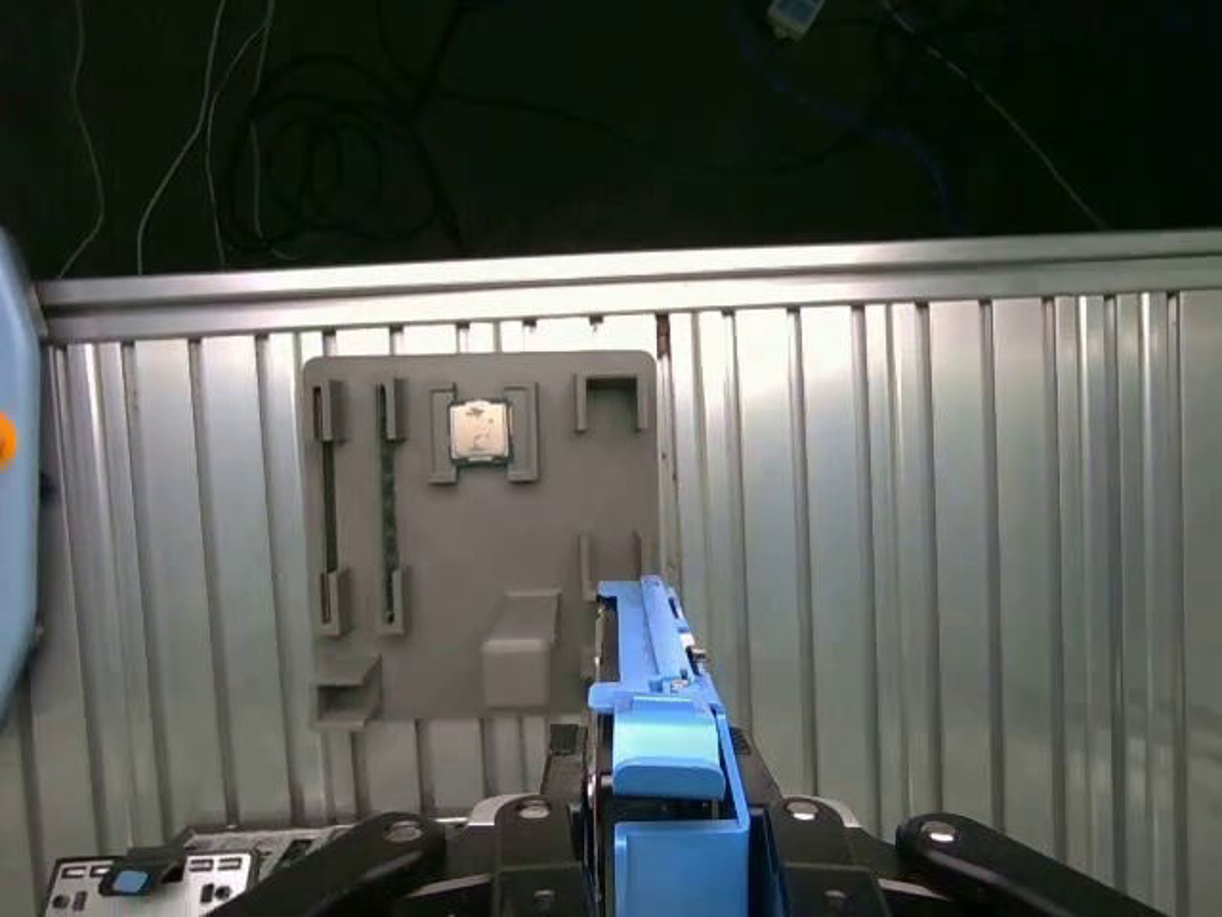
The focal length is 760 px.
The processor chip is at a depth of 0.43 metres.
The segment joining the grey parts tray @ (487, 574) and the ribbed metal table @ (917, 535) has a length of 0.26 metres.
Width-wise, the processor chip comes in at 0.03 metres.
The processor chip @ (480, 430) and the disk @ (650, 717) are 0.32 metres apart.
The camera sees the disk at a depth of 0.13 metres.
